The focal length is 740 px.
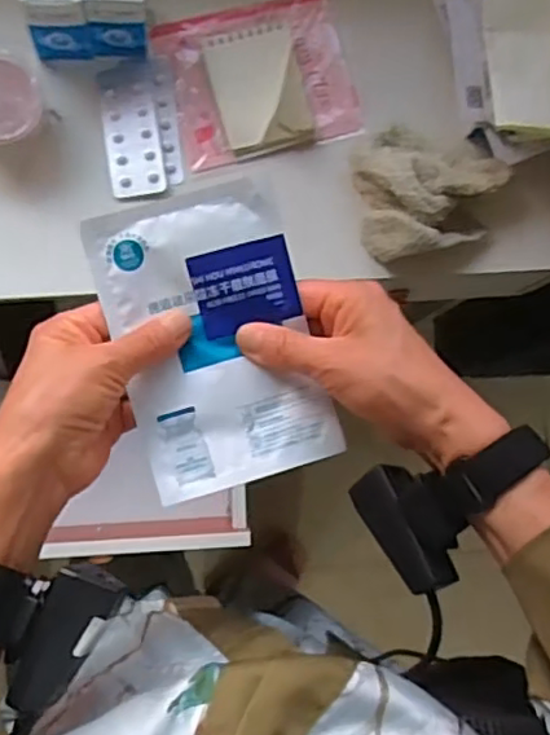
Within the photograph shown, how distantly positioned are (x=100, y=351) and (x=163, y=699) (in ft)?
0.562

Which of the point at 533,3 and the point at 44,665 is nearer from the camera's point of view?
the point at 44,665

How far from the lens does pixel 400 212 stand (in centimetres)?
61.6

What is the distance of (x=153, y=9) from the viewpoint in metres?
0.644

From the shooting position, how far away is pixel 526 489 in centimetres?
35.9

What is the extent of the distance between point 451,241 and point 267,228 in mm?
256

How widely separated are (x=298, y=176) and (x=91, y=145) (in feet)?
0.574

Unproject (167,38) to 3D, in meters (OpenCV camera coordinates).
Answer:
(-0.090, -0.274, 0.642)

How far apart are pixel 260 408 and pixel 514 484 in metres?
0.142

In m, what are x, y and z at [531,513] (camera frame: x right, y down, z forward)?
(0.124, 0.071, 0.356)

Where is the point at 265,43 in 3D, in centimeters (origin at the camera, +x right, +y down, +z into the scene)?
(-0.8, -26.4, 63.3)

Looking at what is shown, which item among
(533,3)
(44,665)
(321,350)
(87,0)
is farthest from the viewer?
(533,3)

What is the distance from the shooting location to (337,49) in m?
0.669

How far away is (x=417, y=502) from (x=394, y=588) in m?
0.933

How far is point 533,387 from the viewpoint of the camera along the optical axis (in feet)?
5.033

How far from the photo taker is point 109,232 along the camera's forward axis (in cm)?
40.7

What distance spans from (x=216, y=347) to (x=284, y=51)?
327 millimetres

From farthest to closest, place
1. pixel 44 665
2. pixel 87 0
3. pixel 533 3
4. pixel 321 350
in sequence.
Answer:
1. pixel 533 3
2. pixel 87 0
3. pixel 321 350
4. pixel 44 665

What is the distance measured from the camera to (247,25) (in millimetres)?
648

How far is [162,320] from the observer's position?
1.336 ft

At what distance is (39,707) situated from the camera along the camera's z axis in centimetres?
33.0

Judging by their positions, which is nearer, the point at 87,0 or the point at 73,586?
the point at 73,586

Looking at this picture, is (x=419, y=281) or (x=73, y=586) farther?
(x=419, y=281)
